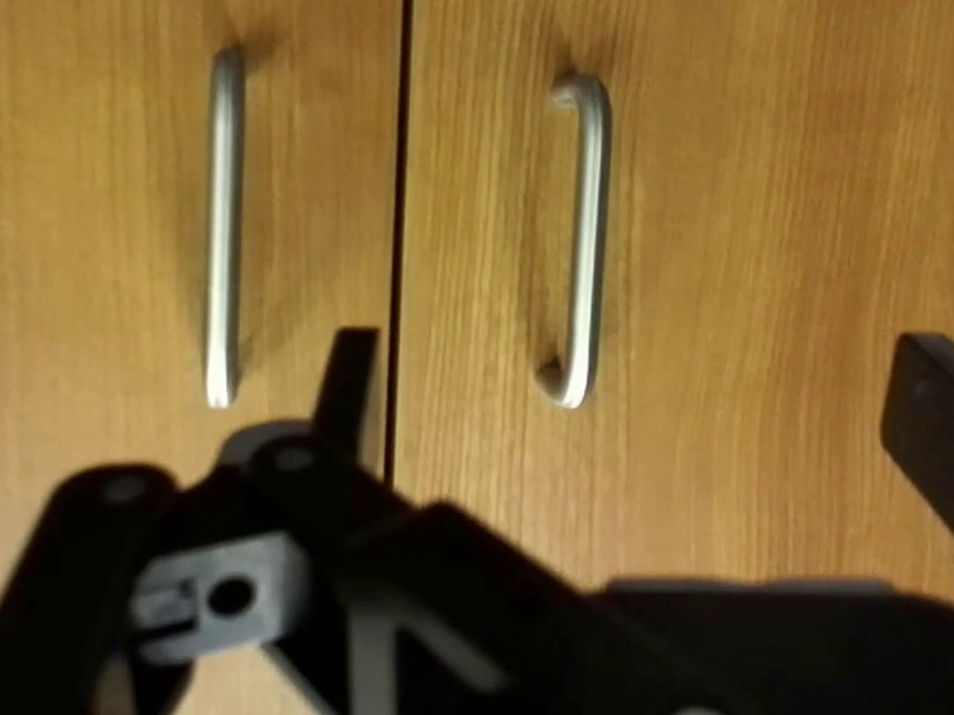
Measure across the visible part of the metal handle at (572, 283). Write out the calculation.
Real size ≈ 10.0 cm
Opposite edges: (566, 407), (583, 75)
Size in pixels = √((583 − 566)² + (407 − 75)²) = 332 px
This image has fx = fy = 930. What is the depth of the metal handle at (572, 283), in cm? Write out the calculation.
Depth = focal length × real size ÷ size in pixels = 930 × 10.0 ÷ 332 = 28.0 cm
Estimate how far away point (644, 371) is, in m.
0.312
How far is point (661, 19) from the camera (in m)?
0.304
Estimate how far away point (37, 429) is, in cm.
27.7
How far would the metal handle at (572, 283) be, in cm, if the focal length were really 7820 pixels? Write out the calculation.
Depth = focal length × real size ÷ size in pixels = 7820 × 10.0 ÷ 332 = 235.5 cm
